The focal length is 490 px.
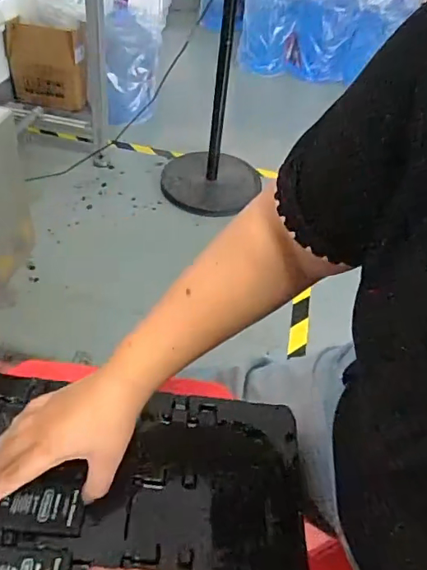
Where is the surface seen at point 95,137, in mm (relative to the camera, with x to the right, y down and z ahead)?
(-449, -565, 1767)

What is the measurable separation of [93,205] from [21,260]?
1.013 feet

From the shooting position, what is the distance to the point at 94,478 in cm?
42.4

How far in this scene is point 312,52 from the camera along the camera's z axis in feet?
7.137

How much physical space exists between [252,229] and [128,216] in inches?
46.78

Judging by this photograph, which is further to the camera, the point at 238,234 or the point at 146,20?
the point at 146,20

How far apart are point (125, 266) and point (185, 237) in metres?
0.208

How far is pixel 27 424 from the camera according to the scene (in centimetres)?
43.9

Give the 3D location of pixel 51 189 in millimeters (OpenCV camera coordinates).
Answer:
(-516, -308, 1487)

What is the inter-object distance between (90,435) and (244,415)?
0.174m

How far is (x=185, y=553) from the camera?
44.4 cm

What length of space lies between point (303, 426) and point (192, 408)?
0.152 m

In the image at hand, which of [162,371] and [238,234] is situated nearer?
[238,234]

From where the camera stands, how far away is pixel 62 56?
5.811 feet

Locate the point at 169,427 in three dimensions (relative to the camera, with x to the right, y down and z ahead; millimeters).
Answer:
(-47, 139, 511)

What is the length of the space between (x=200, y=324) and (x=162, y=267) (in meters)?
0.989

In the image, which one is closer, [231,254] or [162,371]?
[231,254]

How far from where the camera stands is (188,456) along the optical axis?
498 mm

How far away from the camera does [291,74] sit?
228.3 centimetres

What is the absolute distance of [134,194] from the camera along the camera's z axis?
1.576 m

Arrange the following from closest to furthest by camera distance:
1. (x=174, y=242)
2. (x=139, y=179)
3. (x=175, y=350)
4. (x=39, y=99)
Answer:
(x=175, y=350) < (x=174, y=242) < (x=139, y=179) < (x=39, y=99)

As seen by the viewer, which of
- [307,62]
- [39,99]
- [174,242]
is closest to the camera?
[174,242]

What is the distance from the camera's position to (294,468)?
0.501 m
